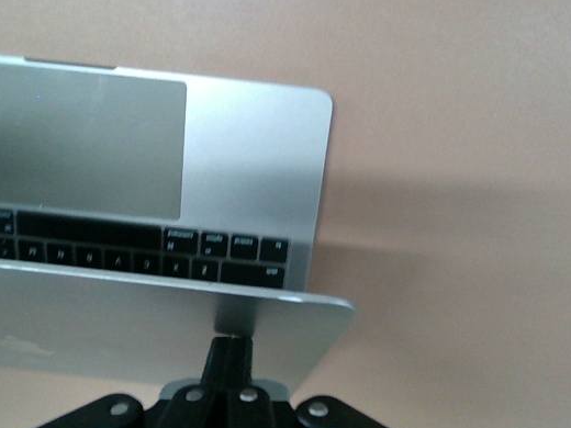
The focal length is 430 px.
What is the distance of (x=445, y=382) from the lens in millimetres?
312

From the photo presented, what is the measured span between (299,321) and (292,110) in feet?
0.447

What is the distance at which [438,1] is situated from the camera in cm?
24.2

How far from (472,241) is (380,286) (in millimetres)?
66

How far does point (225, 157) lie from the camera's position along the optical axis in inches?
9.96

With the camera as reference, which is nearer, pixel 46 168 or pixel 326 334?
pixel 326 334

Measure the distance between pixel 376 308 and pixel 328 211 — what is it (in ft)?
0.255

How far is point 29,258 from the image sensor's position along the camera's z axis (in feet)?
0.876

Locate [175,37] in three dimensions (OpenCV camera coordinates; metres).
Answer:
(-0.064, -0.103, 0.243)

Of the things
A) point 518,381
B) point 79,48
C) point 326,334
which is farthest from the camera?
point 518,381

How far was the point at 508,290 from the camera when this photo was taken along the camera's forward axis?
0.293m

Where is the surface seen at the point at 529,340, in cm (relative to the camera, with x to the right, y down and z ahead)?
(17.0, 8.8, 30.4)

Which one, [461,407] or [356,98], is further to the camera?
[461,407]

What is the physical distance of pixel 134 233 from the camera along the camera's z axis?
265 millimetres

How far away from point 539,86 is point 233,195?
0.194 m

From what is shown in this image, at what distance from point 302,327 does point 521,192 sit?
0.192 m

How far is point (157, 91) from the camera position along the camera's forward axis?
24.1cm

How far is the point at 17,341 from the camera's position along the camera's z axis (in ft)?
0.688

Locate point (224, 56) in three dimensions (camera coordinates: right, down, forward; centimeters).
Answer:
(-3.6, -9.3, 24.6)

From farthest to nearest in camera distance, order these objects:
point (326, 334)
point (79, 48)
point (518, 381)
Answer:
point (518, 381), point (79, 48), point (326, 334)

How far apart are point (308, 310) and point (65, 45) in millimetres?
213

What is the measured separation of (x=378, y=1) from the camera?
24.1 centimetres

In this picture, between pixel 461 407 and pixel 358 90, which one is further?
pixel 461 407
